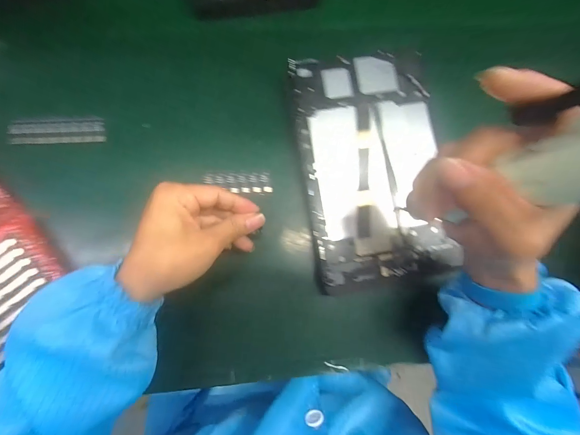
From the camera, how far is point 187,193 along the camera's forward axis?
21.5cm

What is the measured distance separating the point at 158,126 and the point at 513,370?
46.7 cm

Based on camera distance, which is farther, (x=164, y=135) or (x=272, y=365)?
(x=164, y=135)

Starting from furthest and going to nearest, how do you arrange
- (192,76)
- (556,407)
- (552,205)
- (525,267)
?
(192,76) > (556,407) > (525,267) > (552,205)

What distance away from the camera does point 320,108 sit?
29.7 centimetres

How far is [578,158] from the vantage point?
118mm

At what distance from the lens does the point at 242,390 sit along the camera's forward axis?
354 mm

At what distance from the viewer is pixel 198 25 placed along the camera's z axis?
350mm

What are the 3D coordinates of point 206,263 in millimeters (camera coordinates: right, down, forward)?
(-63, 35, 213)

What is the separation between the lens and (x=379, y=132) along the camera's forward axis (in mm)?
300

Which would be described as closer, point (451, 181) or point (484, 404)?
point (451, 181)

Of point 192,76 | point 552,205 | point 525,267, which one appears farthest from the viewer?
point 192,76

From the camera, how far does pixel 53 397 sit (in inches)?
7.17

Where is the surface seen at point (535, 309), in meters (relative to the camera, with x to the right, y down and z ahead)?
(0.172, 0.064, 0.196)

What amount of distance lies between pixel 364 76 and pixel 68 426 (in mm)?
388

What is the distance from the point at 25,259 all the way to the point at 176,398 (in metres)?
0.264

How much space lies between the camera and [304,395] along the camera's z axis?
0.322 metres

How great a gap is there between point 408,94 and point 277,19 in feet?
0.614

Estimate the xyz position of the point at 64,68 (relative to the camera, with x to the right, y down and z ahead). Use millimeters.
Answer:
(-265, -175, 329)

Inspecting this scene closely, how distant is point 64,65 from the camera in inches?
12.92

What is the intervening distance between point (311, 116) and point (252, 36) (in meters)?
0.154

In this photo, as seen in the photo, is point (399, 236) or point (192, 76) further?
point (192, 76)

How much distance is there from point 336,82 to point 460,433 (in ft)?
1.193
